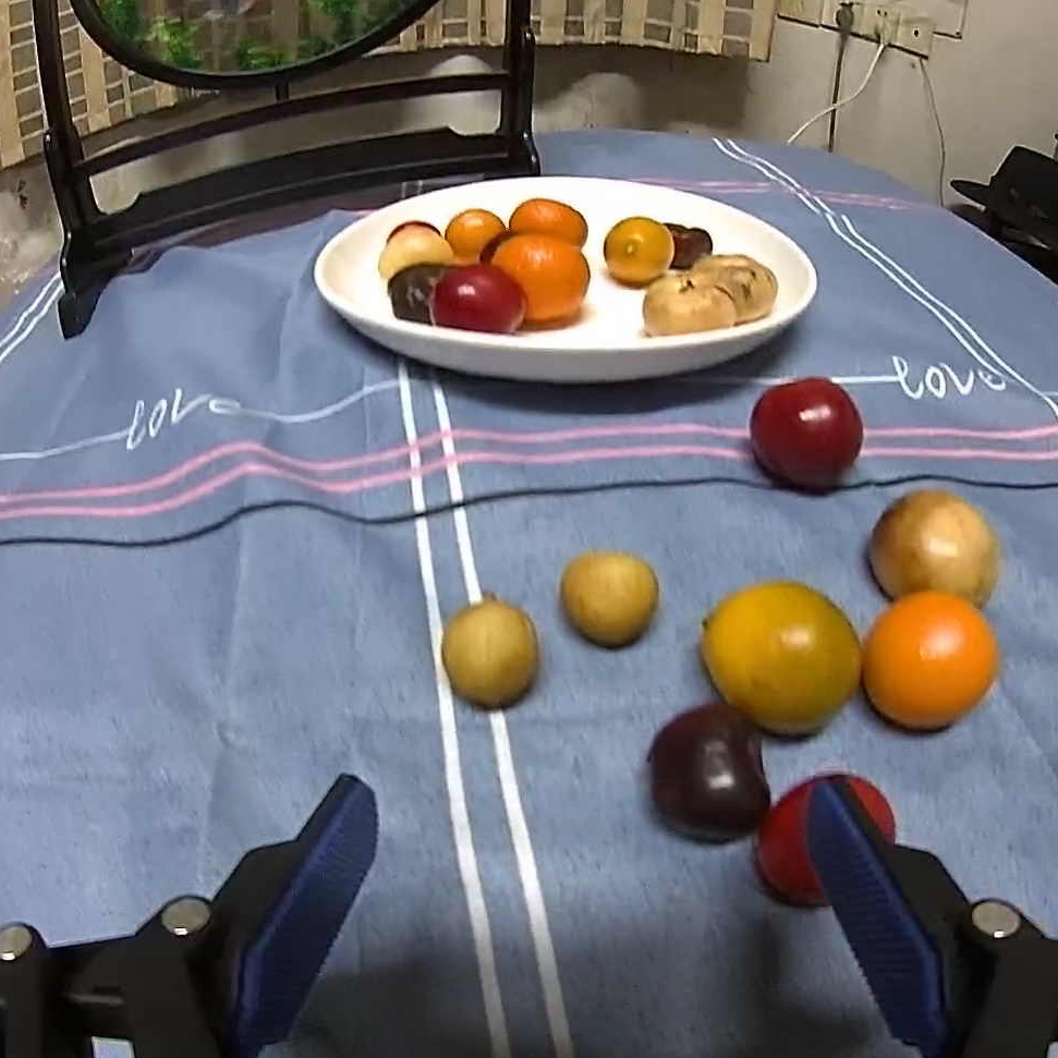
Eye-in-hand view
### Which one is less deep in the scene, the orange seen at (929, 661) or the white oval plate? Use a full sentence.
In the depth comparison of the orange seen at (929, 661) and the white oval plate, the closer one is the orange.

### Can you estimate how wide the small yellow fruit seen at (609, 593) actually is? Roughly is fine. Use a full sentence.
The true width of the small yellow fruit seen at (609, 593) is 27mm.

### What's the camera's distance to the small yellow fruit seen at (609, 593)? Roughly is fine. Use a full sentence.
The small yellow fruit seen at (609, 593) appears at a camera distance of 179mm.

